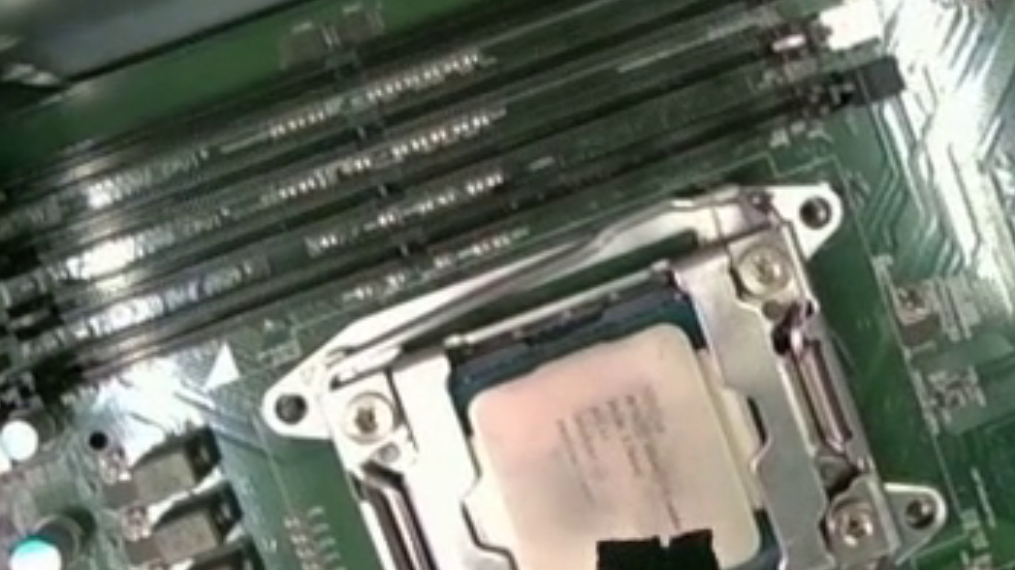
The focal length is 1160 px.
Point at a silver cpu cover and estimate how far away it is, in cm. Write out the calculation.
Location: (652, 399)
Edges: (377, 545), (840, 371)
Size in pixels = √((840 - 377)² + (545 - 371)²) = 495 px
Physical size ≈ 8.2 cm
Distance = focal length × physical size / size in pixels = 1160 × 8.2 / 495 = 19.2 cm
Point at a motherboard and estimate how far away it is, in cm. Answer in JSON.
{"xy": [868, 202], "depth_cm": 19.9}
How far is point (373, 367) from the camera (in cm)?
19.1
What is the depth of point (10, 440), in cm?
18.2
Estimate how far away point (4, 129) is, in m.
0.187
